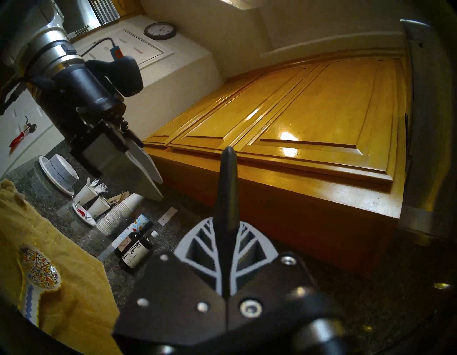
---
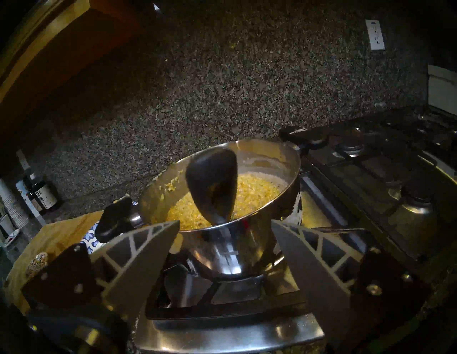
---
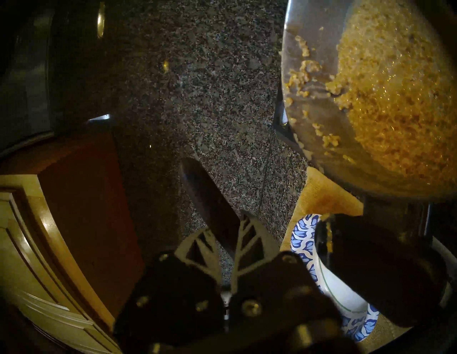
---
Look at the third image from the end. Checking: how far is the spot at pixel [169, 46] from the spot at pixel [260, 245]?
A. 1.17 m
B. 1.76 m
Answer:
B
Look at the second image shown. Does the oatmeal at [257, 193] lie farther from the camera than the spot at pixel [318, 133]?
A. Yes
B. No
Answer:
A
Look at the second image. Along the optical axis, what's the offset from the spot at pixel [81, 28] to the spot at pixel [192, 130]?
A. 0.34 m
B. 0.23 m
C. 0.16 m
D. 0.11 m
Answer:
A
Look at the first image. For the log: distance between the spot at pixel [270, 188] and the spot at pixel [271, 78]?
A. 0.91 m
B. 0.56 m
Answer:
A
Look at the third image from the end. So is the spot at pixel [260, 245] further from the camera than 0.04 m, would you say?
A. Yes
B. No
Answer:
A
